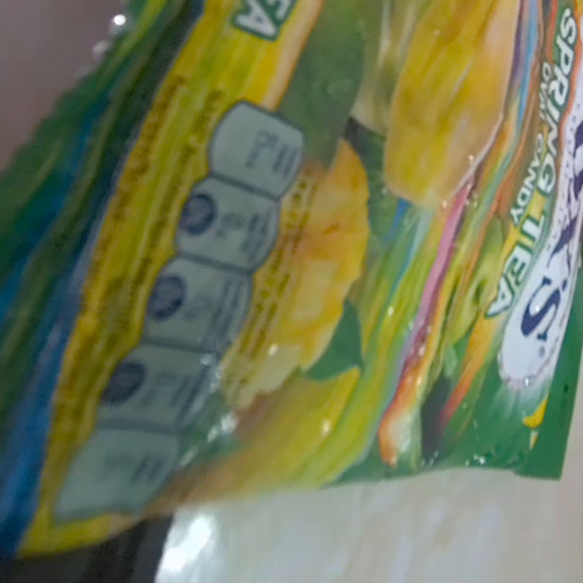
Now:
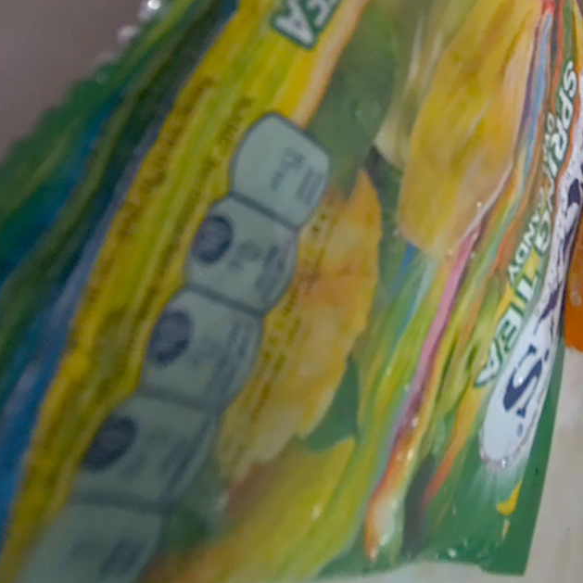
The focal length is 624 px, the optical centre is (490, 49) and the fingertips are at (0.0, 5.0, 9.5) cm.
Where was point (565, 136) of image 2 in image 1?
[566, 82]
